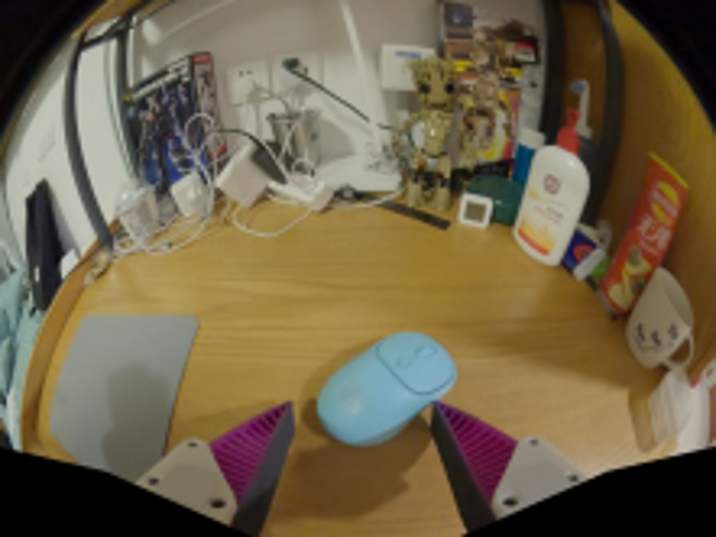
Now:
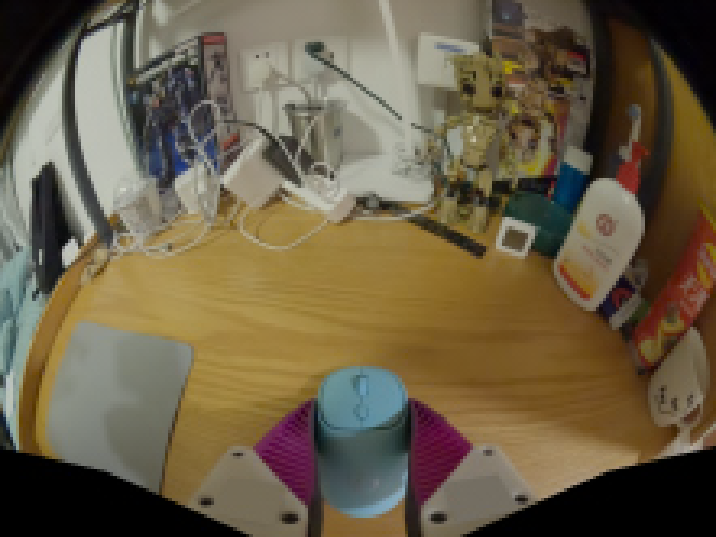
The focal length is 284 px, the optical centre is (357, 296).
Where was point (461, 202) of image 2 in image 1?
[426, 187]
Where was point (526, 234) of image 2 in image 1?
[484, 206]
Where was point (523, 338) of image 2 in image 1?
[487, 288]
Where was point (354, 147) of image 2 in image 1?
[330, 150]
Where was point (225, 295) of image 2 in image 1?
[224, 275]
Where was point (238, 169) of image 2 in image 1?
[230, 172]
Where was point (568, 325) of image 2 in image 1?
[531, 278]
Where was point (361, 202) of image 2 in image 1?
[338, 193]
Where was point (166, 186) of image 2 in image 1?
[163, 193]
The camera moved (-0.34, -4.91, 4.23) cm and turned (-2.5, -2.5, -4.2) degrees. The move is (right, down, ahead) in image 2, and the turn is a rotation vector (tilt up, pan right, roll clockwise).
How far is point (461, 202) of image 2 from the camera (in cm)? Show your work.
Match in image 1: (426, 187)
Lens distortion: too large to triangulate
Estimated depth ~ 32.9 cm
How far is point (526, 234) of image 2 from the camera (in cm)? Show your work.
Match in image 1: (484, 206)
Lens distortion: too large to triangulate
Estimated depth ~ 28.6 cm
